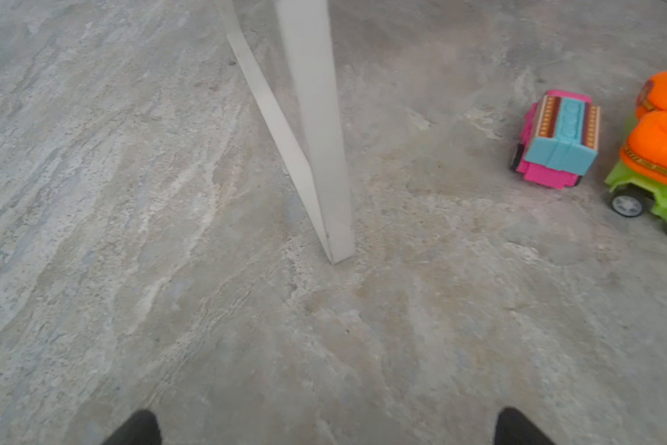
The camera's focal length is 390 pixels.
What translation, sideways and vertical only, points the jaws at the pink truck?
Jog 4.0 inches right and 1.3 inches up.
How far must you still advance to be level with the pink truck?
The pink truck: 3.8 inches.
